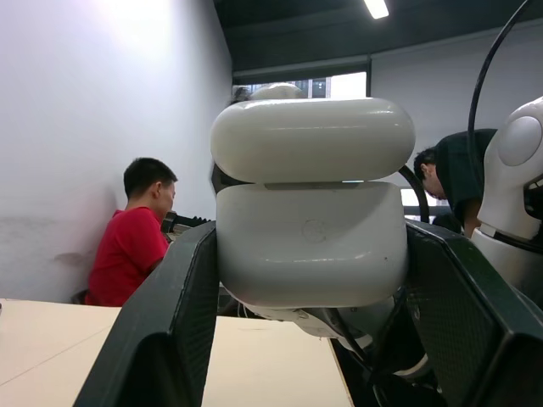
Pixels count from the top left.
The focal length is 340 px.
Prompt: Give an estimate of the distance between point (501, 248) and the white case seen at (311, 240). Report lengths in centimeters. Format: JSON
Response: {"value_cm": 23.1}

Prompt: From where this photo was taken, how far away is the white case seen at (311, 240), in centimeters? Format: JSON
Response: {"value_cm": 8.6}

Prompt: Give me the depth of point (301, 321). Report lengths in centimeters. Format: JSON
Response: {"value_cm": 24.1}

